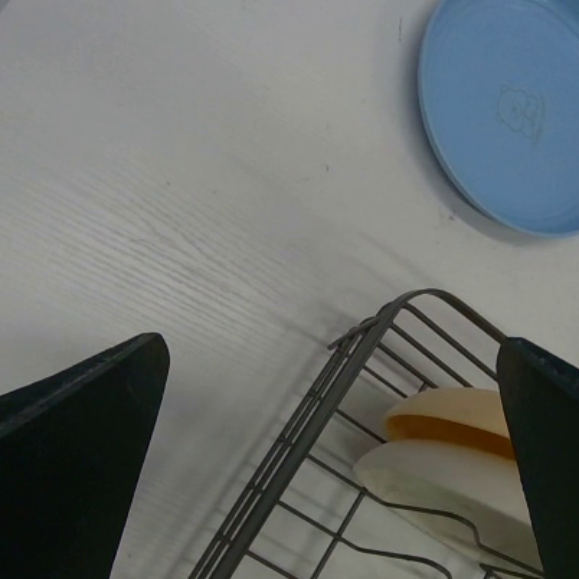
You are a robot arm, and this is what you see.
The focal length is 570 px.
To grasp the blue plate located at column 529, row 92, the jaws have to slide right.
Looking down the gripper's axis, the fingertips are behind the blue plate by 29.7 cm.
